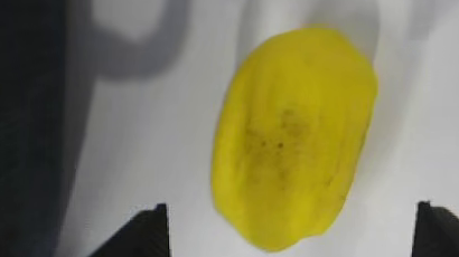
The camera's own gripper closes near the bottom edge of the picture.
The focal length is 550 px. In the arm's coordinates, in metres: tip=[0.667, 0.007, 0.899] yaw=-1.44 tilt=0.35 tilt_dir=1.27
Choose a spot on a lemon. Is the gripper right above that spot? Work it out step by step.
Lemon: pixel (293, 152)
Spot straight below the gripper: (310, 210)
Error right in the image ~ -0.004 m
Error up in the image ~ 0.016 m
Image right, in the arm's axes = (cos(yaw), sin(yaw)) = (cos(-1.44), sin(-1.44)) = (0.130, -0.991)
Image up, in the arm's axes = (-sin(yaw), cos(yaw)) = (0.991, 0.130)
Move = error right * image right + error up * image up = -0.004 * (0.130, -0.991) + 0.016 * (0.991, 0.130) = (0.015, 0.006) m
Target = tip + move = (0.667, 0.007) + (0.015, 0.006) = (0.682, 0.013) m
Length of the move = sqrt(0.015**2 + 0.006**2) = 0.016 m
Lined up (within 0.02 m)? 0.016 < 0.02, so yes
